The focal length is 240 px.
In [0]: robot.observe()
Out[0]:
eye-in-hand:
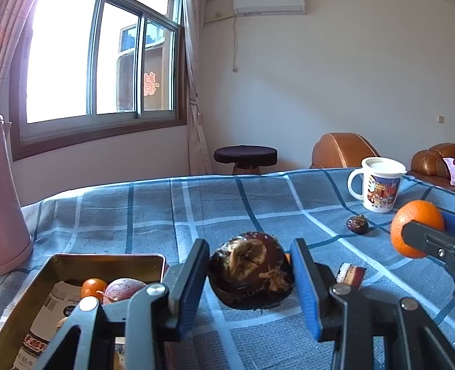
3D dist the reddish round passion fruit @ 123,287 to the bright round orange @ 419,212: 0.24 m
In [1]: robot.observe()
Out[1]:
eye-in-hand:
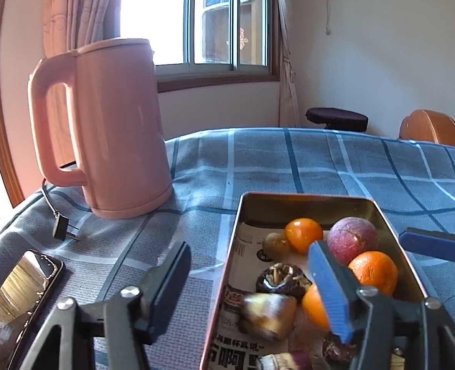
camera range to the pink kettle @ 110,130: 0.26 m
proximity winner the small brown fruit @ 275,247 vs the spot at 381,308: the spot at 381,308
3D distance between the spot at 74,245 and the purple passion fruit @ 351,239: 0.30 m
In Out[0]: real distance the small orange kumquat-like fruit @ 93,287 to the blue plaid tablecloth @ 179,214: 0.21 m
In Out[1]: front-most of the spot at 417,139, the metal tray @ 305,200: the metal tray @ 305,200
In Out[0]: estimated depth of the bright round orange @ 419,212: 0.13 m
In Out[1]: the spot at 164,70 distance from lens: 1.18 m
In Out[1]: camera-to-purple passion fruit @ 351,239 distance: 0.17 m
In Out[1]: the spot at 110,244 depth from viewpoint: 0.24 m
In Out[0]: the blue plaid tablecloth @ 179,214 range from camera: 0.39 m
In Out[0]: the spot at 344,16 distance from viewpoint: 1.85 m
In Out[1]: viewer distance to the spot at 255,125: 2.07 m
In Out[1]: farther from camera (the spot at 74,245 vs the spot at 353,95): the spot at 353,95
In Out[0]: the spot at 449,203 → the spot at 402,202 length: 0.11 m
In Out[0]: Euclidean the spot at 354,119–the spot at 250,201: 2.30 m
